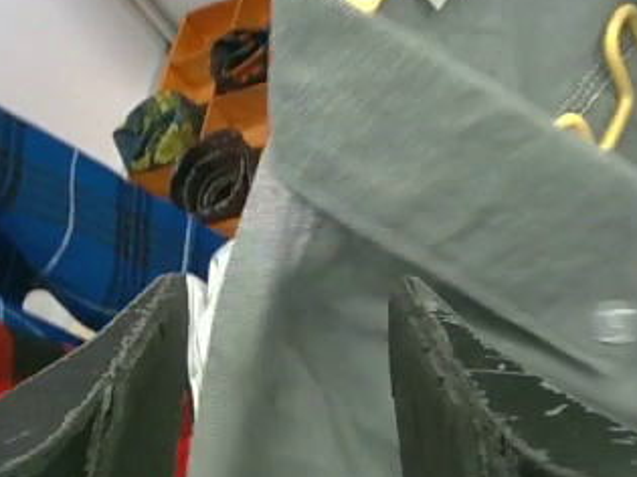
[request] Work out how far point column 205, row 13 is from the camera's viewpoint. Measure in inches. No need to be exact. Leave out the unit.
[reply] 37
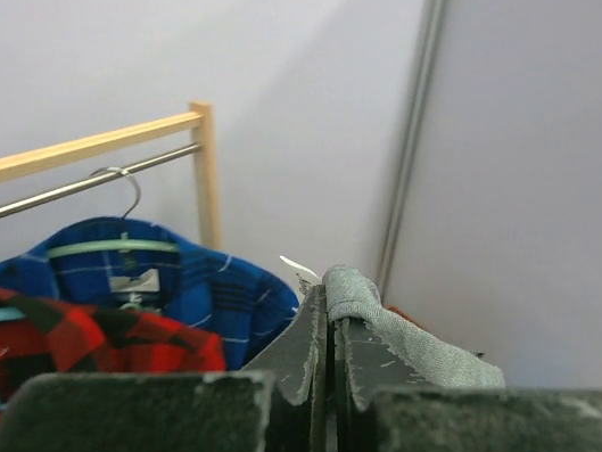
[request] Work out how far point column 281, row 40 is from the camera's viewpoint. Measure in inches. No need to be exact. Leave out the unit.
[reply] 28
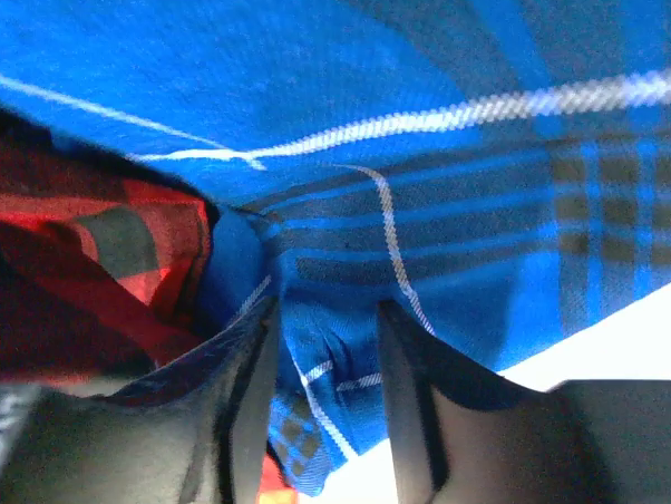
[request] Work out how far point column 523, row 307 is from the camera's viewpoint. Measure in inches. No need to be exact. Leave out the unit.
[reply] 5
